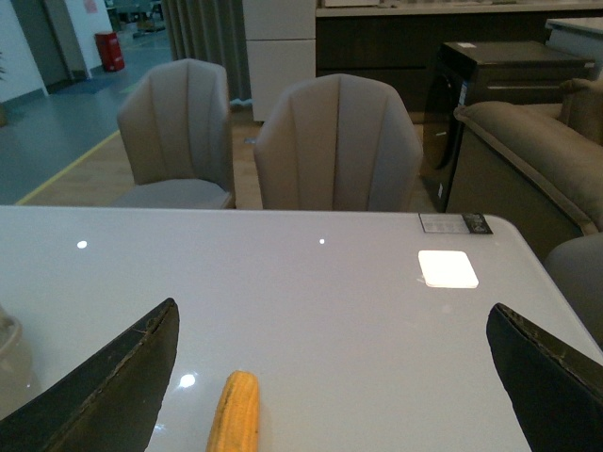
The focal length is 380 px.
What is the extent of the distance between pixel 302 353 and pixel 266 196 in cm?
59.8

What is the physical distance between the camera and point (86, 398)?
0.213ft

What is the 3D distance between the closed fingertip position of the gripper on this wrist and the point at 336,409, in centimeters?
38.7

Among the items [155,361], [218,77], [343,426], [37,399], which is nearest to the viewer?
[37,399]

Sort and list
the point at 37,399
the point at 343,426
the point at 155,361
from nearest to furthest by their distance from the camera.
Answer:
the point at 37,399
the point at 155,361
the point at 343,426

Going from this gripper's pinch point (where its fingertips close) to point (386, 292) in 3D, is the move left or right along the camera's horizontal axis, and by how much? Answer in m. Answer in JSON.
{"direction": "right", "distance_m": 0.132}

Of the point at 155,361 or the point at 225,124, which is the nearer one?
the point at 155,361

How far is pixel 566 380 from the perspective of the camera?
0.240 feet

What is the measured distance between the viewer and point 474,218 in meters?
0.801

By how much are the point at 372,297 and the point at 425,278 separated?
10.7 centimetres

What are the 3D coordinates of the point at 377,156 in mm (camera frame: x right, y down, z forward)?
(207, -202, 1027)

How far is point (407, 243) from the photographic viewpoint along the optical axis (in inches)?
28.75

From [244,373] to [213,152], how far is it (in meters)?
1.056

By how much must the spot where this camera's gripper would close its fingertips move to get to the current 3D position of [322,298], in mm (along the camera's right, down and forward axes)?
(26, 86, 504)

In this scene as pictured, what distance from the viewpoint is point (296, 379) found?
0.471m

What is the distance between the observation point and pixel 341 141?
41.02 inches

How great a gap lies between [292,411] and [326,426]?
0.042m

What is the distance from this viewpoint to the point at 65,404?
0.064 m

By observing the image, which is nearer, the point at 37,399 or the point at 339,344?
the point at 37,399

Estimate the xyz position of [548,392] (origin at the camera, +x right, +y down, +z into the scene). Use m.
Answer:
(0.052, 0.034, 0.078)

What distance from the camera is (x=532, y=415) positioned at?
0.083 m

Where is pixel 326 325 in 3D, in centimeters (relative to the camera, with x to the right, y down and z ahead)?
(3.6, 14.0, 55.4)

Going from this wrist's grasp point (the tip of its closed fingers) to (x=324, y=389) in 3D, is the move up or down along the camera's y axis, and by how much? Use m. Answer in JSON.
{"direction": "down", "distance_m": 0.173}

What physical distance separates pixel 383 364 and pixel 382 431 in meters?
0.092

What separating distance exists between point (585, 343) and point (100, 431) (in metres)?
0.645

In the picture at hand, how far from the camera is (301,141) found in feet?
3.391

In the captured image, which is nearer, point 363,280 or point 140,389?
point 140,389
